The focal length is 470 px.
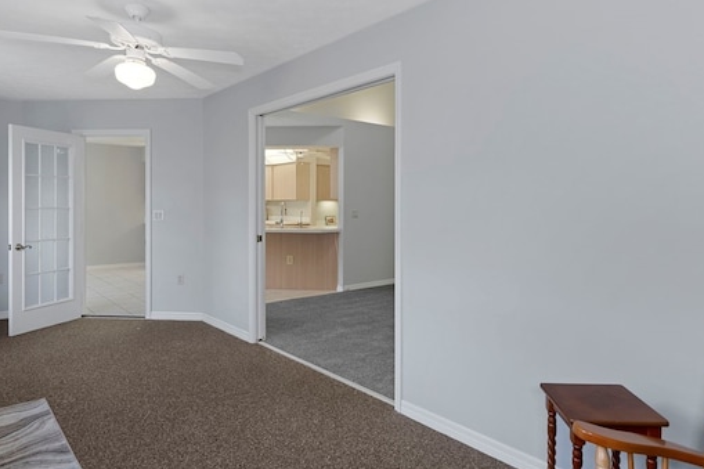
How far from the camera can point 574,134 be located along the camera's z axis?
6.80ft

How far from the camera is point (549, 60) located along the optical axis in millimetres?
2161

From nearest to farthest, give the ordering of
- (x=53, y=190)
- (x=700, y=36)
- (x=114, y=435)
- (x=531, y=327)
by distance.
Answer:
(x=700, y=36) < (x=531, y=327) < (x=114, y=435) < (x=53, y=190)

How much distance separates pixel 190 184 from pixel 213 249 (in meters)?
0.81

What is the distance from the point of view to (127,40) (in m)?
2.66

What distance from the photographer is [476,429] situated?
2.50 metres

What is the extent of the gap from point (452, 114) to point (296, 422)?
199cm

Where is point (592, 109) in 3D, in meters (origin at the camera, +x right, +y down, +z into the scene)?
(1.04, -0.54, 2.01)

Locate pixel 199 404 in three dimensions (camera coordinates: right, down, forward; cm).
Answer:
(-98, 109, 309)

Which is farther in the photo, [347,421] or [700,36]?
[347,421]

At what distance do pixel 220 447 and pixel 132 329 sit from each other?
2.90m

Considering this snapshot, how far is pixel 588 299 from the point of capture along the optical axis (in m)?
2.03

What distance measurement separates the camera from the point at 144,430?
8.95ft

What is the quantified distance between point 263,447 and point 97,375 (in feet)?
5.95

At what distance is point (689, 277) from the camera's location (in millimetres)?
1742

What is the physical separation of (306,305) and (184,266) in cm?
167

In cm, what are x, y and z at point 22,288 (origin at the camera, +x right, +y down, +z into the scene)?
(-321, 53, 477)

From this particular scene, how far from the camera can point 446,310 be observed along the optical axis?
8.72 ft

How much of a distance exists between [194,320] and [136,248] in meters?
5.77

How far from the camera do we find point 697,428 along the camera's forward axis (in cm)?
172

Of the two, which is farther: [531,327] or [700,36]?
[531,327]

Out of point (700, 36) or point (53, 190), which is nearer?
point (700, 36)

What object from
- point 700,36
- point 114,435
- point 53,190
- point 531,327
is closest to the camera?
point 700,36
